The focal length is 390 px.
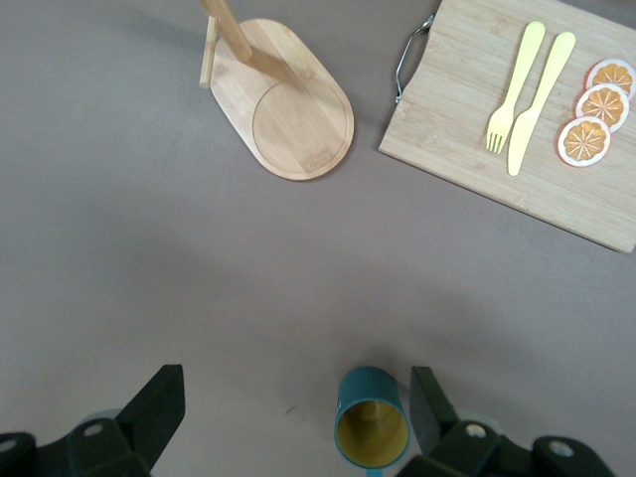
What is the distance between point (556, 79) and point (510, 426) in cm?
43.5

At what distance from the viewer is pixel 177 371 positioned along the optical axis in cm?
15.0

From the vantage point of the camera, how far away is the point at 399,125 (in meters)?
0.469

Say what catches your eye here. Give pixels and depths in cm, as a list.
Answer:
- cup [374,430]: 46.2 cm
- board [468,110]: 46.2 cm

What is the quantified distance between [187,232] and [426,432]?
44.7 centimetres

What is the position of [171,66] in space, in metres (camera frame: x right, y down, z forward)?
(-0.197, -0.232, 0.502)

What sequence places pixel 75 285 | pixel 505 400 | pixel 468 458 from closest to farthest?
pixel 468 458
pixel 505 400
pixel 75 285

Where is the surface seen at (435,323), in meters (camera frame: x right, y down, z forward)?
(0.148, 0.104, 0.495)

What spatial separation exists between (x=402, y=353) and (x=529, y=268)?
19.2cm

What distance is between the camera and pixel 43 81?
1.690 feet

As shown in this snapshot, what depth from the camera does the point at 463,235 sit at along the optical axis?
1.598 ft

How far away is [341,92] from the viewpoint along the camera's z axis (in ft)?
1.569

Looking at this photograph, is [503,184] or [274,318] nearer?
[503,184]

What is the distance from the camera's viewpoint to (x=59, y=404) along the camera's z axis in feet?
1.761

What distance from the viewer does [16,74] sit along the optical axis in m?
0.517

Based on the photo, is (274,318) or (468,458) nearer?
(468,458)

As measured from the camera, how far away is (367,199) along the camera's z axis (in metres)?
0.493

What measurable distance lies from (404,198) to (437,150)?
0.228 feet
